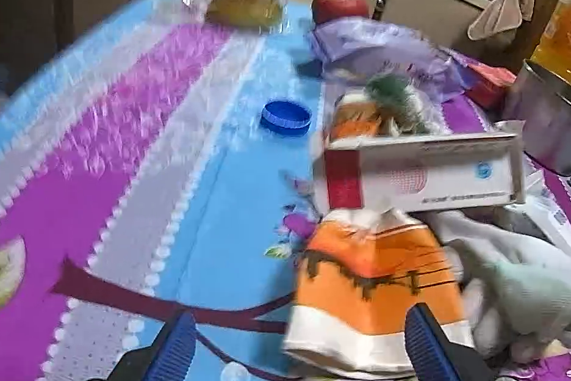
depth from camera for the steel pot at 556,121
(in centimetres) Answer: The depth is 34 centimetres.
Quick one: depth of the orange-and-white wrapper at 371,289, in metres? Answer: 0.18 metres.
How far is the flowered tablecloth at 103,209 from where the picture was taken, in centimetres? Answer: Estimated at 20 centimetres.
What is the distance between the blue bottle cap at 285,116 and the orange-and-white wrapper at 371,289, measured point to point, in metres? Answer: They're about 0.17 metres apart.
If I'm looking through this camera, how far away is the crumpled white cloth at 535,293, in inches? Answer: Estimated at 6 inches.
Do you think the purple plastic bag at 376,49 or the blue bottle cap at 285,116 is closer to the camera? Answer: The blue bottle cap, I think.
